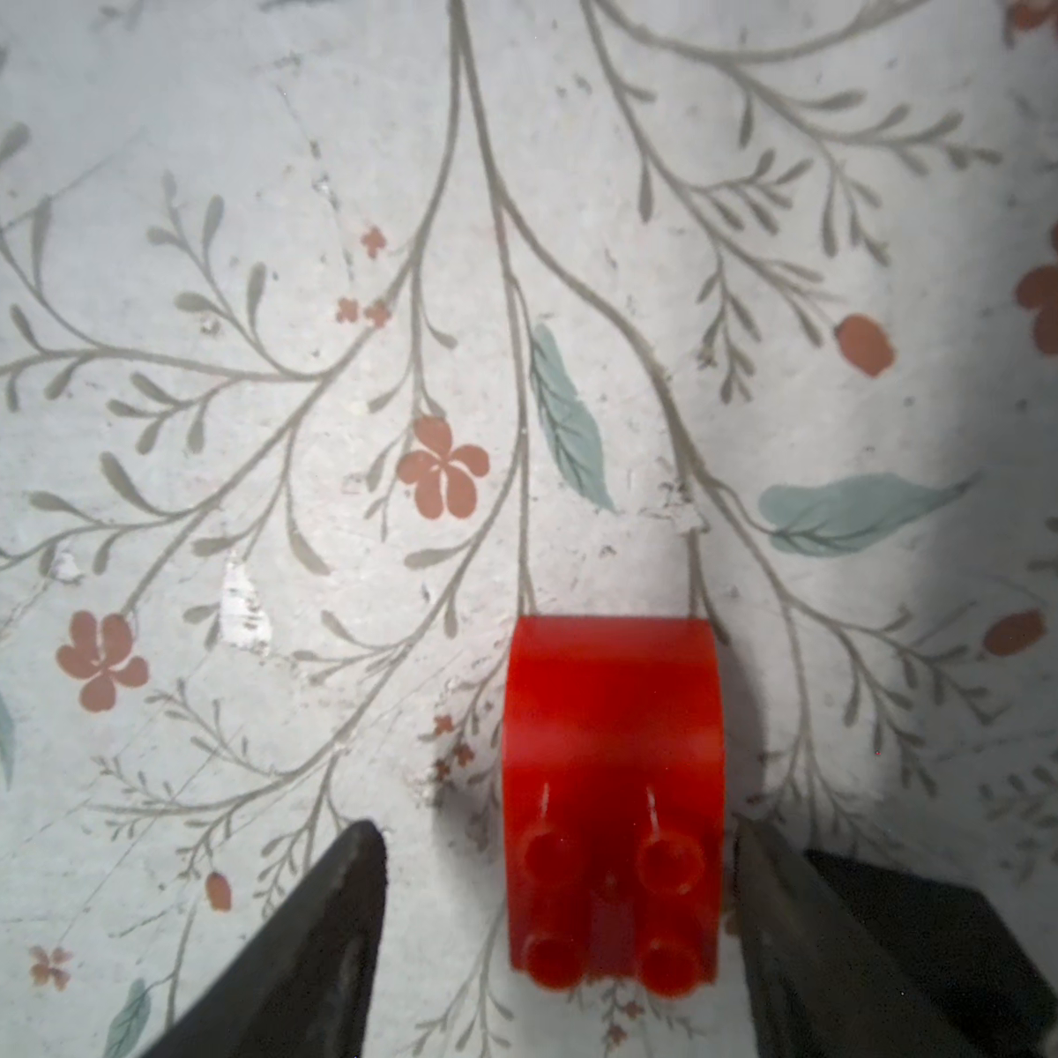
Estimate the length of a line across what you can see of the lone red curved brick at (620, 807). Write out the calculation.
Real size ≈ 3.1 cm
Opposite edges: (502, 807), (725, 807)
Size in the image = 725 - 502 = 223 px
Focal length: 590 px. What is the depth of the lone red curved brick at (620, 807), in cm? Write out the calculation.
Depth = focal length × real size / size in the image = 590 × 3.1 / 223 = 8.2 cm
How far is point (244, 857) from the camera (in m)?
0.12
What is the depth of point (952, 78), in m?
0.08
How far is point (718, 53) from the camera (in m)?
0.08
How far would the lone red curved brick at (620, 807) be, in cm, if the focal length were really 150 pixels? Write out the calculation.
Depth = focal length × real size / size in the image = 150 × 3.1 / 223 = 2.1 cm
